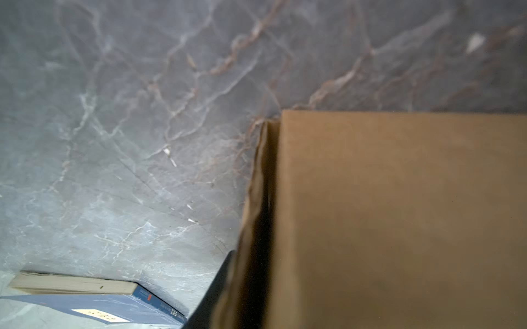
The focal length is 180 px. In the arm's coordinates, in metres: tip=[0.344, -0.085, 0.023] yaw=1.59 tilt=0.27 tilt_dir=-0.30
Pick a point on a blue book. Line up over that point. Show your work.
Blue book: pixel (63, 292)
Going straight down, the gripper lands at: (263, 236)
Offset right in the picture ≈ -0.196 m
Offset up in the picture ≈ -0.116 m
Picture right, in the arm's axes = (cos(yaw), sin(yaw)) = (cos(1.59), sin(1.59)) = (-0.019, 1.000)
Picture up, in the arm's axes = (-sin(yaw), cos(yaw)) = (-1.000, -0.019)
Move = offset right × picture right + offset up × picture up = -0.196 × (-0.019, 1.000) + (-0.116) × (-1.000, -0.019) = (0.120, -0.194) m
Target = tip + move = (0.344, -0.085) + (0.120, -0.194) = (0.464, -0.279) m
Distance to move = √(0.120² + (-0.194)²) = 0.228 m
Lined up before moving (within 0.02 m)? 0.228 ≥ 0.02, so no
